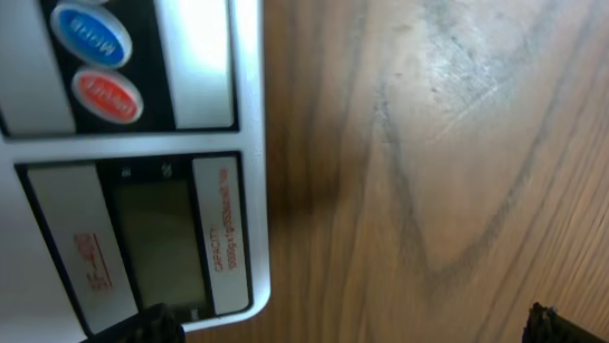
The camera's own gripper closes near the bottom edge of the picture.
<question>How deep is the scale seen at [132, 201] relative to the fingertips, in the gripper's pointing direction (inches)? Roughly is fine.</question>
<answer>1</answer>
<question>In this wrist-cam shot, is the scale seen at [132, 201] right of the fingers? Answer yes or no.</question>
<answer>no</answer>
